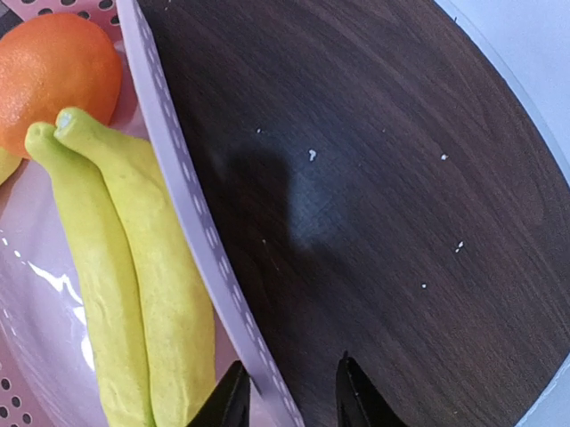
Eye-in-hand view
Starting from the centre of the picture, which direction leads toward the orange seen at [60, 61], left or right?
Left.
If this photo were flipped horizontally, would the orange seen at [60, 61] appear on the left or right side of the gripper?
Right.
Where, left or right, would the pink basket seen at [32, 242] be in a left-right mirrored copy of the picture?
Right.
